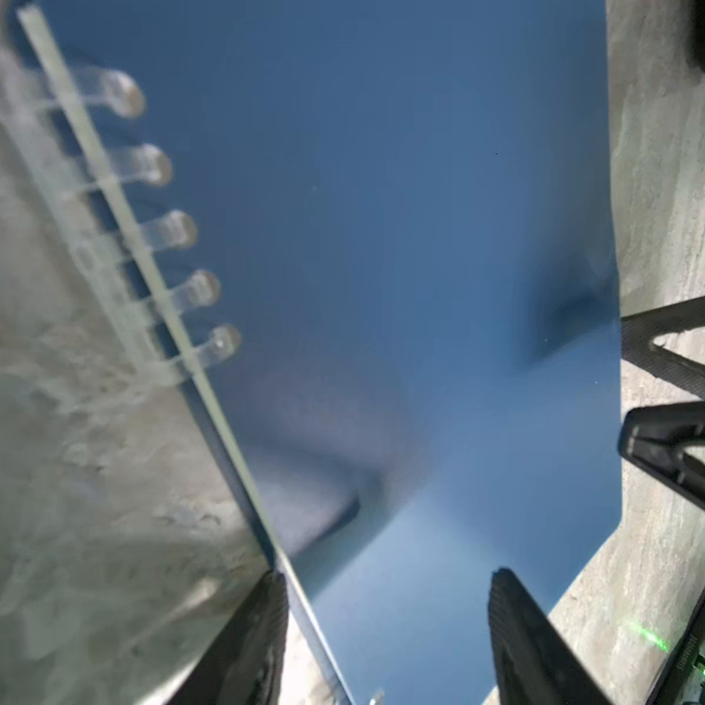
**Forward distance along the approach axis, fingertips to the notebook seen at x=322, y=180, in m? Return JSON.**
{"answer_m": 0.03}

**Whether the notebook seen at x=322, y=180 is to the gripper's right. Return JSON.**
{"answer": false}

